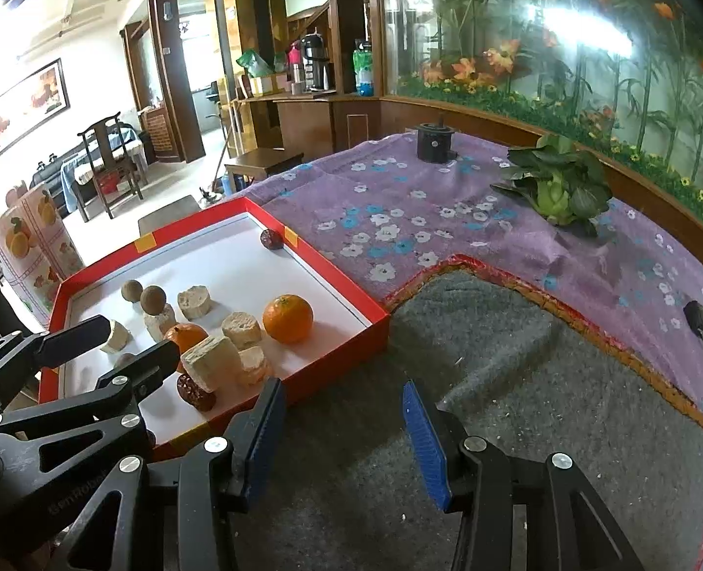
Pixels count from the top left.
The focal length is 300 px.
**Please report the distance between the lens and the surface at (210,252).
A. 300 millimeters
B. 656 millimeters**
A

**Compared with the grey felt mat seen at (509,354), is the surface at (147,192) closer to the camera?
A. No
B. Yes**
A

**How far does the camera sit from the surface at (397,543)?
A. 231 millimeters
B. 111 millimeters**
B

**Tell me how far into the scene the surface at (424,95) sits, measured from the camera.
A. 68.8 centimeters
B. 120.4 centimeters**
B

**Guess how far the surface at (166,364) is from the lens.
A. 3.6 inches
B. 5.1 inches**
B

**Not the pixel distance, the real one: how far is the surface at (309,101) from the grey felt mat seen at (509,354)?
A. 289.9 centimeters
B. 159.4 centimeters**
B

